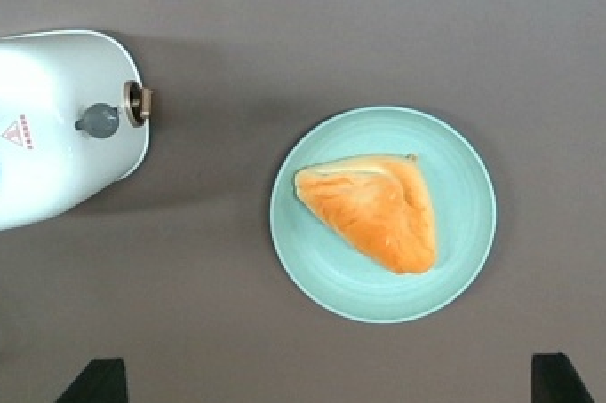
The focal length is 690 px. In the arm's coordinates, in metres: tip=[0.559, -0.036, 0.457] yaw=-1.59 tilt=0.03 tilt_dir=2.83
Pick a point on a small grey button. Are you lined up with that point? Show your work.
Small grey button: pixel (95, 121)
Where the gripper would land: (375, 94)
Error right in the image ≈ -0.190 m
Error up in the image ≈ 0.002 m
Image right, in the arm's axes = (cos(yaw), sin(yaw)) = (cos(-1.59), sin(-1.59)) = (-0.019, -1.000)
Image up, in the arm's axes = (-sin(yaw), cos(yaw)) = (1.000, -0.019)
Move = error right * image right + error up * image up = -0.190 * (-0.019, -1.000) + 0.002 * (1.000, -0.019) = (0.006, 0.190) m
Target = tip + move = (0.559, -0.036) + (0.006, 0.190) = (0.565, 0.154) m
Distance to move = sqrt(0.006^2 + 0.190^2) = 0.190 m
Lined up (within 0.02 m)? 0.190 >= 0.02, so no
